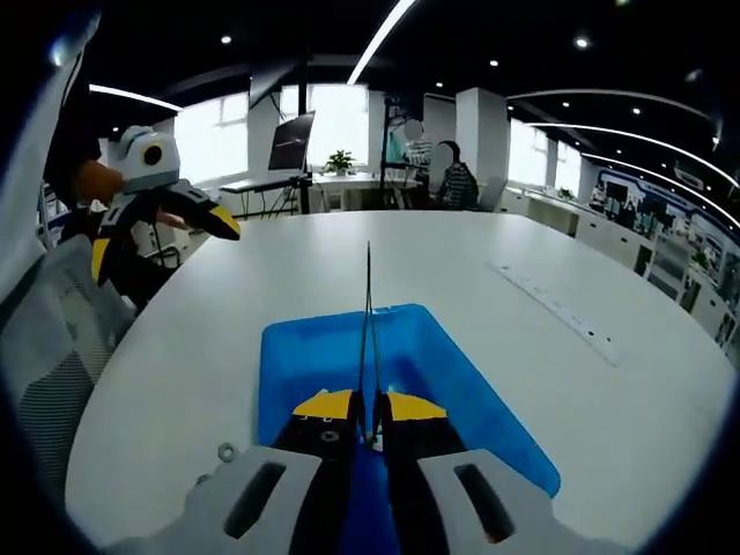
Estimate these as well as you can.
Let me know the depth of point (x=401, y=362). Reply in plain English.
The camera sees point (x=401, y=362) at a depth of 7.7 in.

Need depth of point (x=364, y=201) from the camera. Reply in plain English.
The distance between the camera and point (x=364, y=201) comes out to 104.3 in.

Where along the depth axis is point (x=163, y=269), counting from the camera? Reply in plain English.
Relative to the camera, point (x=163, y=269) sits at a depth of 30.5 in.

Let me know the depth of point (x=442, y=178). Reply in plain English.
The estimated depth of point (x=442, y=178) from the camera is 80.5 in.

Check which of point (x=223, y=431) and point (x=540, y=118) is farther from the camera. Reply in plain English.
In this photo, of point (x=223, y=431) and point (x=540, y=118), the more distant one is point (x=540, y=118).

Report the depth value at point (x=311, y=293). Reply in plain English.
By my estimate, point (x=311, y=293) is 12.0 in from the camera.

